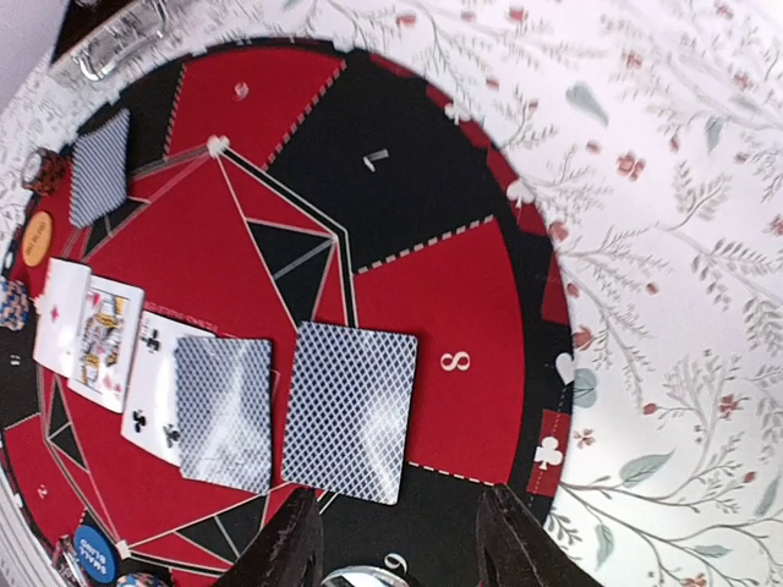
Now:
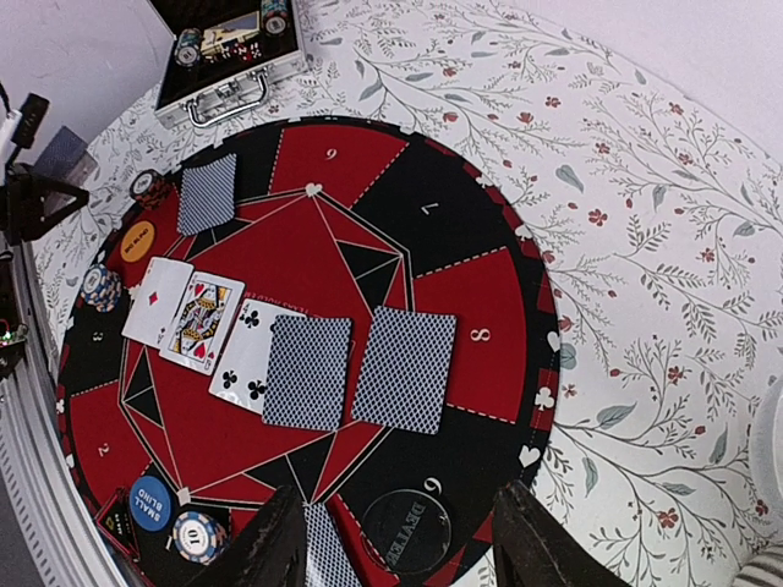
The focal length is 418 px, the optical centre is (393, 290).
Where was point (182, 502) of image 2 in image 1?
[123, 555]
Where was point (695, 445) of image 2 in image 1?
[741, 497]
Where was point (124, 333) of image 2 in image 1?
[35, 357]
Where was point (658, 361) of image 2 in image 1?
[708, 388]
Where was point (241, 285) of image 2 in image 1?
[139, 293]
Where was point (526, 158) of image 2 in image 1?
[521, 75]
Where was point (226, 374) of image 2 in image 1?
[135, 414]
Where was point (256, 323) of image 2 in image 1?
[157, 347]
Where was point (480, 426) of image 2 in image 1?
[456, 491]
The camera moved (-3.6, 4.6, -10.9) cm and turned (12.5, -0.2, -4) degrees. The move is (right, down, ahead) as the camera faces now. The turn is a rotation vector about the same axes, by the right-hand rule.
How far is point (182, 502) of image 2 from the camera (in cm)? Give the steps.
Same point in image 1: (123, 555)
Lens distortion: too large to triangulate
Depth ≈ 27.6 cm
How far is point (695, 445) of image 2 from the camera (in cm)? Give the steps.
Same point in image 1: (741, 497)
Lens distortion: too large to triangulate
Depth ≈ 23.4 cm
